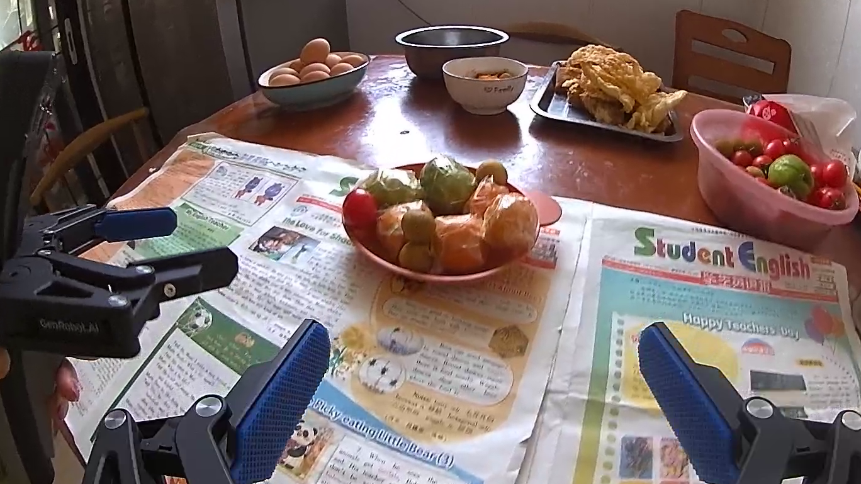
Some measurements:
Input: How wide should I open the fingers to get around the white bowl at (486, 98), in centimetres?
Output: I'd estimate 10.1 centimetres.
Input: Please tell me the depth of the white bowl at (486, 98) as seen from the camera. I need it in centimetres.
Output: 47.0 centimetres or so.
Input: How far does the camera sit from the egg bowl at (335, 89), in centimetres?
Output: The camera is 51.2 centimetres from the egg bowl at (335, 89).
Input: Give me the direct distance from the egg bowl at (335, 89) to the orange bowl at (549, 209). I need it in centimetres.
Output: Straight line: 38.6 centimetres.
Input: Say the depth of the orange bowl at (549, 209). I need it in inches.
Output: Looks like 11.8 inches.
